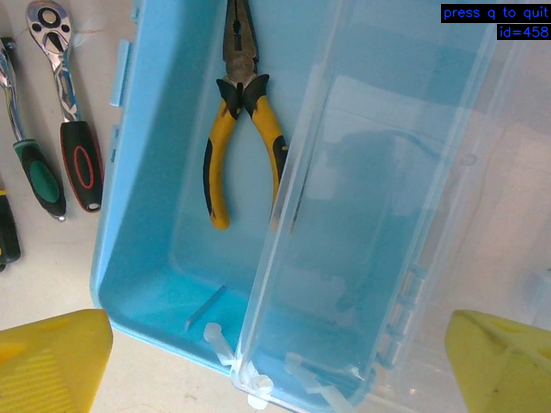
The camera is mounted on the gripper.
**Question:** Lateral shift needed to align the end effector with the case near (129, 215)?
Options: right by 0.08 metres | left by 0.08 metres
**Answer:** left by 0.08 metres

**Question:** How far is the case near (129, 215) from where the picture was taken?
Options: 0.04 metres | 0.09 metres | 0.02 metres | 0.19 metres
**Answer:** 0.19 metres

